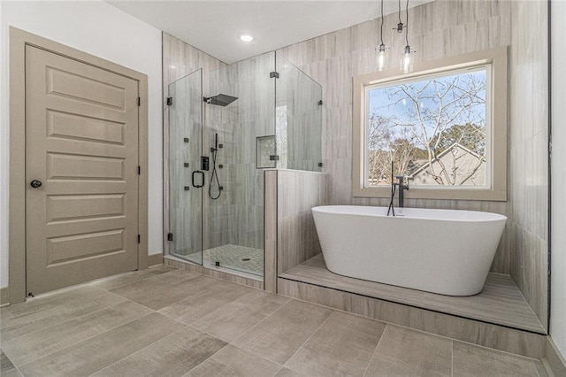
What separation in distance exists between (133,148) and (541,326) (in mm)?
3626

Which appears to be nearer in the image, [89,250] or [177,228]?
[89,250]

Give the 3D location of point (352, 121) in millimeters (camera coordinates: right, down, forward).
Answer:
(784, -754, 3199)

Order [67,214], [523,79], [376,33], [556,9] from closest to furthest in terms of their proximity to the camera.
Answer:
[556,9], [523,79], [67,214], [376,33]

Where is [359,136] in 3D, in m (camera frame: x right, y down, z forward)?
(0.85, -0.57, 3.15)

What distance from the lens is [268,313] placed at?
6.84 feet

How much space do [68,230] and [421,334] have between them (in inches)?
118

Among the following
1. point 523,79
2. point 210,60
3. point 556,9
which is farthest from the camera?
point 210,60

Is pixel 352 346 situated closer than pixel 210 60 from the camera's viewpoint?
Yes

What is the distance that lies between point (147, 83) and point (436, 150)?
3.23m

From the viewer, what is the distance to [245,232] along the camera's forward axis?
9.03ft

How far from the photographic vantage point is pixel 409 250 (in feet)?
7.01

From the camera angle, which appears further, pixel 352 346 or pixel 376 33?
pixel 376 33

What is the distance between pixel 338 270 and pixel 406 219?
75cm

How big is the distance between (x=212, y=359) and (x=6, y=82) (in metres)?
2.57

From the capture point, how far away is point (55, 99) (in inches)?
96.9

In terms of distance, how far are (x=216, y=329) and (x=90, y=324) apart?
874 mm

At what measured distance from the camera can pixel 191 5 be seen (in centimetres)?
286

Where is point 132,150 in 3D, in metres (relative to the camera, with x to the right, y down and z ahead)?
(-1.63, -0.42, 3.06)

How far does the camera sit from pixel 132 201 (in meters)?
3.07

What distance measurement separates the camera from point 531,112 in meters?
1.83

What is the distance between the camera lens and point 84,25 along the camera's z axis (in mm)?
2670

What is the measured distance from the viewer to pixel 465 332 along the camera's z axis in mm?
1726
